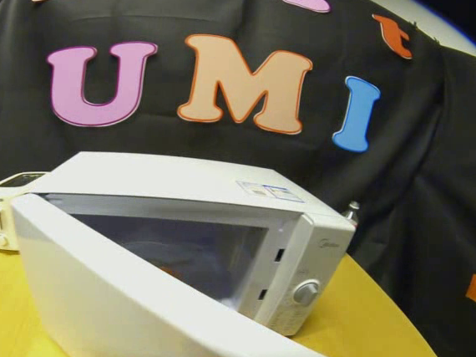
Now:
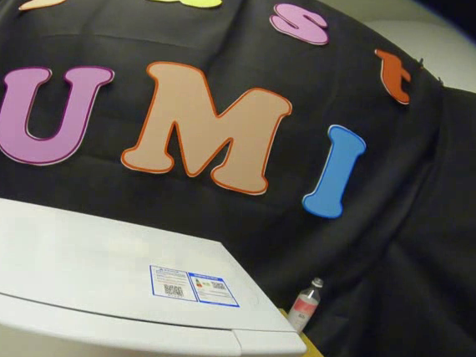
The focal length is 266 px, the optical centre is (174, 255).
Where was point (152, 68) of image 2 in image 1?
[189, 40]
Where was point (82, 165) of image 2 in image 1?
[142, 122]
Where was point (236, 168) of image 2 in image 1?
[274, 114]
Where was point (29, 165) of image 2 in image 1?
[92, 128]
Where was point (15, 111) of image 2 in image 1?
[67, 85]
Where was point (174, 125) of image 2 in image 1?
[217, 83]
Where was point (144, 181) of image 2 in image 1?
[198, 130]
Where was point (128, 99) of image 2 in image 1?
[171, 66]
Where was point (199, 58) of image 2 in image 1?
[226, 29]
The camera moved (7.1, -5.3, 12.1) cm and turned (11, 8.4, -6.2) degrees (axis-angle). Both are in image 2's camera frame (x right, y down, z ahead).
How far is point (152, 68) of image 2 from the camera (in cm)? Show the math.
Match in image 1: (189, 40)
Lens distortion: too large to triangulate
Depth ≈ 46.2 cm
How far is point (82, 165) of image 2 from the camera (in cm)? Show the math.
Match in image 1: (142, 122)
Lens distortion: too large to triangulate
Depth ≈ 55.3 cm
